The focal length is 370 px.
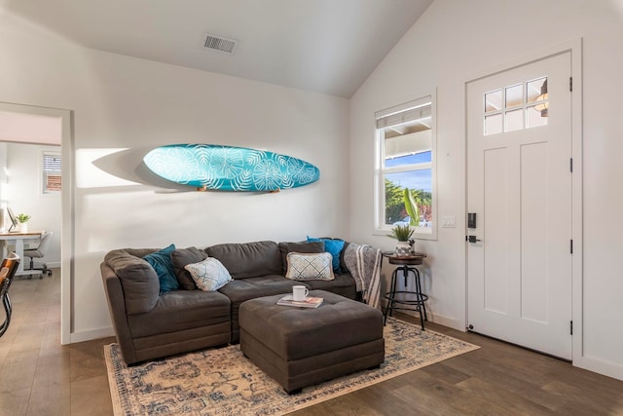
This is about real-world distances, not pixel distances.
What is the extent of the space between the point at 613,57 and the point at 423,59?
1.80m

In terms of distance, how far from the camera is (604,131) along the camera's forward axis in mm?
2668

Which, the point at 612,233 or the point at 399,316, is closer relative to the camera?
the point at 612,233

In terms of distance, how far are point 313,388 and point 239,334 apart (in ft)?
3.00

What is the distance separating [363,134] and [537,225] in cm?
248

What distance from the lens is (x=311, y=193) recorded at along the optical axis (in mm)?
4855

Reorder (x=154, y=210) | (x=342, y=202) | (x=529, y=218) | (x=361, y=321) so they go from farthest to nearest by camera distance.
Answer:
(x=342, y=202) > (x=154, y=210) > (x=529, y=218) > (x=361, y=321)

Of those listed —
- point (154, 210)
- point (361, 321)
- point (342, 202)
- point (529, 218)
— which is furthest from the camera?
point (342, 202)

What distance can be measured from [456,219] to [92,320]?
11.8 ft

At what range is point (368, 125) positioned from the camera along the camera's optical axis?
4.88 m

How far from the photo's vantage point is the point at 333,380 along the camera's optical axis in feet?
8.34

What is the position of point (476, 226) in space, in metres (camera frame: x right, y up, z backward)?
(1.58, -0.18, -3.55)

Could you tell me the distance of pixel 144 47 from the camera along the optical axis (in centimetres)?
359

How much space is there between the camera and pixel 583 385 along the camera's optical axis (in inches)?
98.5

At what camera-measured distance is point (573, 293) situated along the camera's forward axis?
2.84 meters

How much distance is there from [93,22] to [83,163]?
1.23 meters

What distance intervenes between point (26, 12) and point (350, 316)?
11.7 feet

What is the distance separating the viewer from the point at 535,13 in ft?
10.2

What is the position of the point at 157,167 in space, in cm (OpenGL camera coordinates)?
(-153, 41, -368)

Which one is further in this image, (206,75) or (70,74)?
(206,75)

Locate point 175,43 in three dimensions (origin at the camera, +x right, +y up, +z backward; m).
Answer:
(-1.33, 1.61, -3.64)

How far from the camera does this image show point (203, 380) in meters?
2.56

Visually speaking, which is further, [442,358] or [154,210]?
[154,210]
